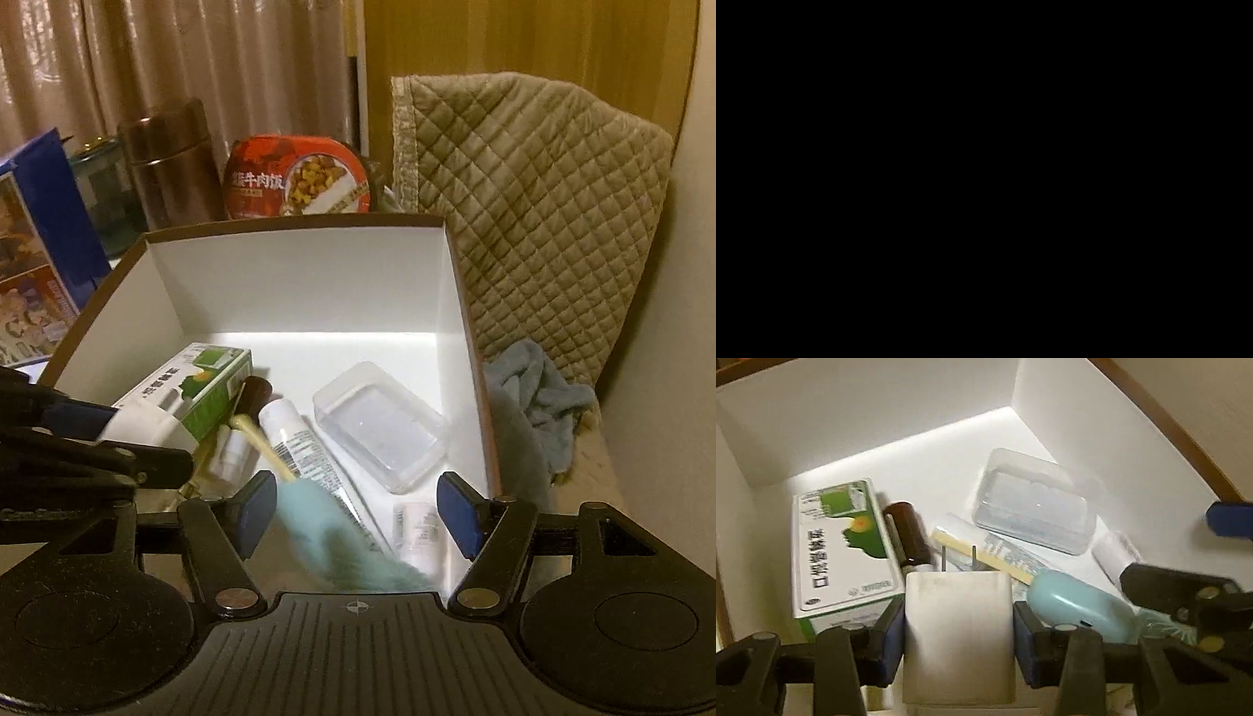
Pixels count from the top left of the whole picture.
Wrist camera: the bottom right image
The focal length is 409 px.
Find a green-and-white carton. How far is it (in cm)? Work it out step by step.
Pixel: (841, 546)
Endpoints: (792, 570), (892, 546)
Span in the image = sqrt((892 - 792)^2 + (570 - 546)^2) = 103 px
Actual span ≈ 5.5 cm
Depth = focal length * actual span / span in the image = 409 * 5.5 / 103 = 21.8 cm
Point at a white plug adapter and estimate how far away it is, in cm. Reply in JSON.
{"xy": [958, 632], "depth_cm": 13.4}
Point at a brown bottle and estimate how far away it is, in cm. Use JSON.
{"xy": [910, 535], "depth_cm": 25.8}
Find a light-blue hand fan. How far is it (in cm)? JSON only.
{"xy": [1081, 609], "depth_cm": 22.2}
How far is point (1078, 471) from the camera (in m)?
0.31
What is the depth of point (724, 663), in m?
0.08
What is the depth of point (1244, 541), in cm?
18.0
